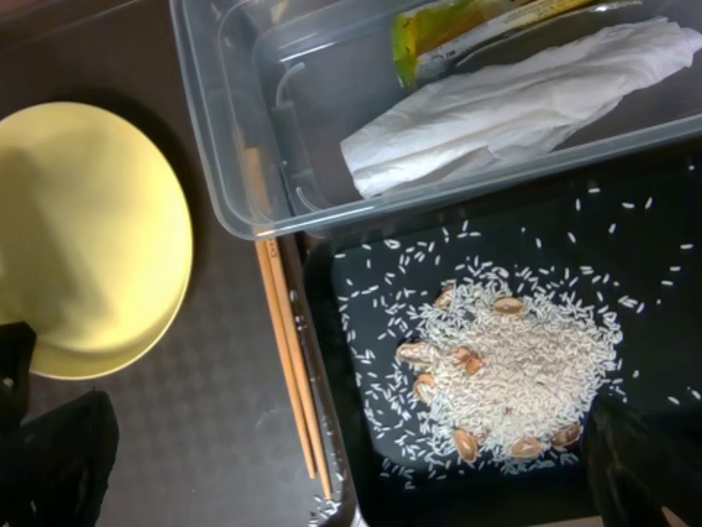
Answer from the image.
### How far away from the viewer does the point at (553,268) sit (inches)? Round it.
Close to 12 inches.

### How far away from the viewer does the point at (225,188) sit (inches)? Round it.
Close to 8 inches.

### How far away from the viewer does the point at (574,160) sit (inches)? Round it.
Close to 10 inches.

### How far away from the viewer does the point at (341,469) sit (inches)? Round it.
Close to 13 inches.

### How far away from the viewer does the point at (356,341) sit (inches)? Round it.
Close to 12 inches.

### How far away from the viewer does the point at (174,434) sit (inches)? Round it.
Close to 13 inches.

